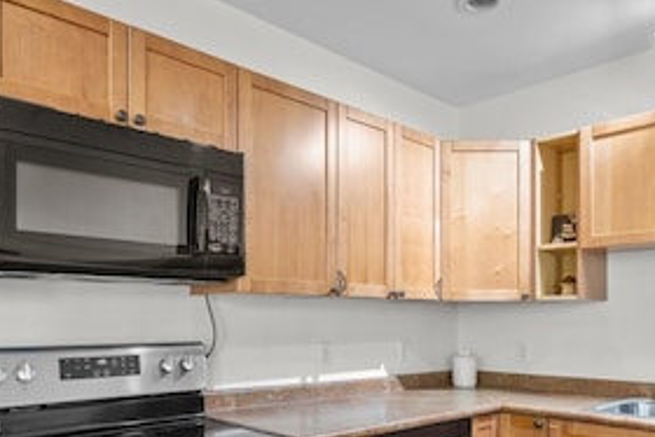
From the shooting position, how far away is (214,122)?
218 cm

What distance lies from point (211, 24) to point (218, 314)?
118cm

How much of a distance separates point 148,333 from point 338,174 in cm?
101

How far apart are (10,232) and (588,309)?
2.66 meters

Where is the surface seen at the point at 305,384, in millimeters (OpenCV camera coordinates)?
(-102, 777, 2728)

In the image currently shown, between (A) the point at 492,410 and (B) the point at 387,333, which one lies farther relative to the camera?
(B) the point at 387,333

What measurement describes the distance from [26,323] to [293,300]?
1155 mm

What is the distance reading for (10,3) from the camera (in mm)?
1787

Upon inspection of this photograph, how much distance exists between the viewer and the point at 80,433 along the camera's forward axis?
1.88 metres

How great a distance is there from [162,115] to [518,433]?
6.36 feet

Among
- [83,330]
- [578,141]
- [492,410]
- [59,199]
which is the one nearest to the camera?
[59,199]

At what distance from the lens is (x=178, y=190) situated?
6.55 ft

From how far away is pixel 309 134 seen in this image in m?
2.52

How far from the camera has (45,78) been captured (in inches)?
71.3

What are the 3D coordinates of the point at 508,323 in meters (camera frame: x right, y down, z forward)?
(1.02, 0.61, 3.38)

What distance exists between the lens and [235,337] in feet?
8.21

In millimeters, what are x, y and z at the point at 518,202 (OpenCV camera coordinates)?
(964, -62, 3125)

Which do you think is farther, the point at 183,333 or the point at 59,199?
the point at 183,333

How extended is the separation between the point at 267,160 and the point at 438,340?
5.59ft

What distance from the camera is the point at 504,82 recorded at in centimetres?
346

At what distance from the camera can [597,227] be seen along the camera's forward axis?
2826 mm

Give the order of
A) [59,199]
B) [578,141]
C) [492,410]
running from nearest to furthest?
[59,199] < [492,410] < [578,141]

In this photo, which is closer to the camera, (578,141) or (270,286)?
(270,286)
